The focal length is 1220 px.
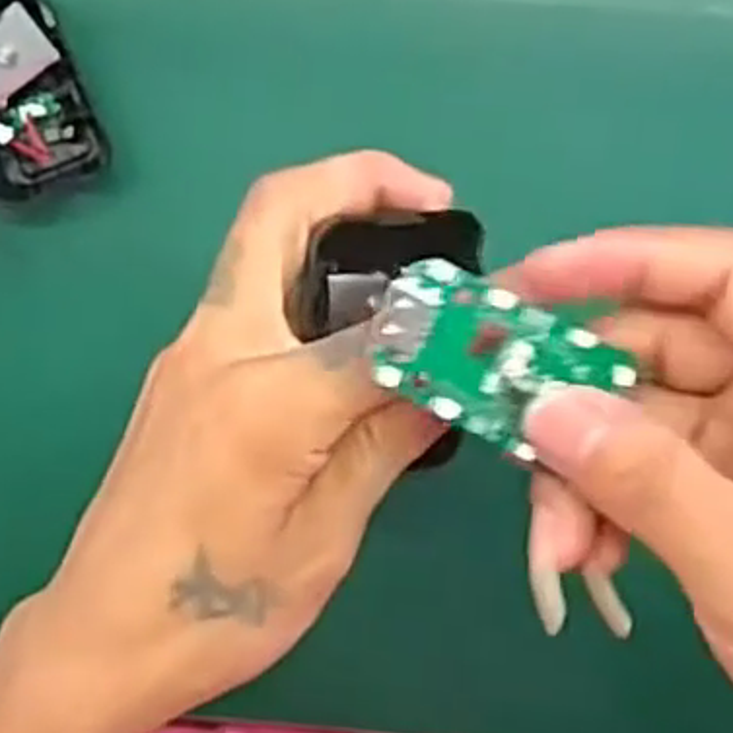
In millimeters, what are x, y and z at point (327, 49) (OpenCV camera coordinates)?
(-13, -100, 393)

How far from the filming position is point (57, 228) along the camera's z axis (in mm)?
401

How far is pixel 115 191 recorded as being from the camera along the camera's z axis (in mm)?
401

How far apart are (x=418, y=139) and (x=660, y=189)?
0.081 meters

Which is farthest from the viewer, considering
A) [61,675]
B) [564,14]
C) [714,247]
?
[564,14]

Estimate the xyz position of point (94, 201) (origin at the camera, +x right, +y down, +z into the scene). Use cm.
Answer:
(-9.0, -5.4, 40.1)

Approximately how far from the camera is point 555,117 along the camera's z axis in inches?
15.88

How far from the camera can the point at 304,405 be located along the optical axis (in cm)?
27.0

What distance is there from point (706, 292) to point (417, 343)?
0.062m

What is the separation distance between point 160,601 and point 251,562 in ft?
0.076

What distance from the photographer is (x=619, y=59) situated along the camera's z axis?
1.304 ft

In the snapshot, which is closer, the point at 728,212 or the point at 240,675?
the point at 240,675

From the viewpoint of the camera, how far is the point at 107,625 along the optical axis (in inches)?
11.11

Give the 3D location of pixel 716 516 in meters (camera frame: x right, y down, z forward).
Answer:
(0.073, 0.031, 0.256)

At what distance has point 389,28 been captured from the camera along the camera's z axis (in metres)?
0.393

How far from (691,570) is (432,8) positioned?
8.27 inches

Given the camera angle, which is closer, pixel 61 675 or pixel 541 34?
pixel 61 675

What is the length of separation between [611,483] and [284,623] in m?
0.084

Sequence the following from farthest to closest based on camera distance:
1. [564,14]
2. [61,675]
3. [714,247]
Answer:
[564,14] → [61,675] → [714,247]

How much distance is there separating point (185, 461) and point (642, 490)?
101 mm

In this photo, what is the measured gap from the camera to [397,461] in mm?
289

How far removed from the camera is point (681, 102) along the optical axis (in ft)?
1.313

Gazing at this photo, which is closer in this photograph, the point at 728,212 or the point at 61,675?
the point at 61,675
